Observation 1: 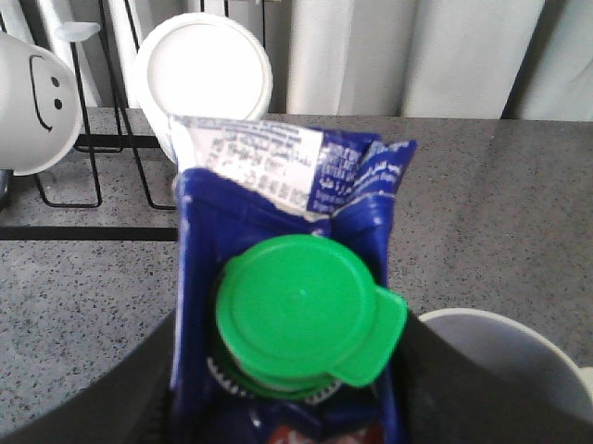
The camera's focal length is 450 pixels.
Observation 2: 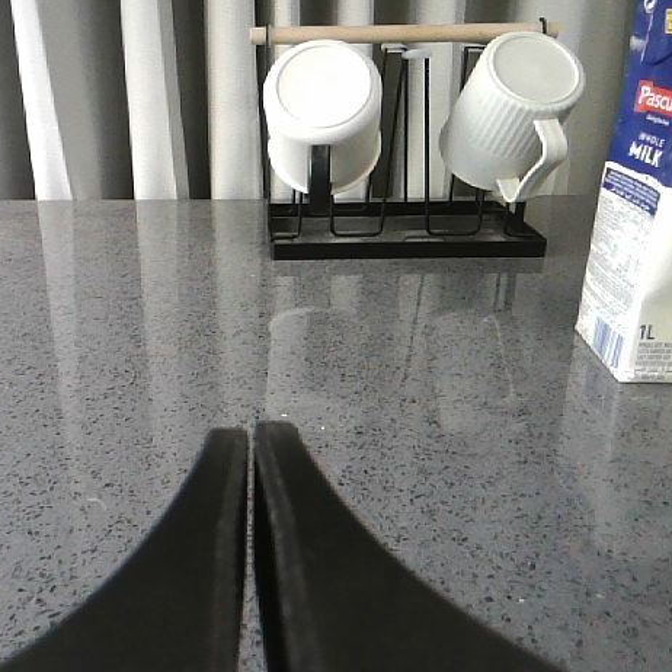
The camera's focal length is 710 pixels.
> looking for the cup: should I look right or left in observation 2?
right
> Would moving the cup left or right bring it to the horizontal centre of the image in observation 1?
right
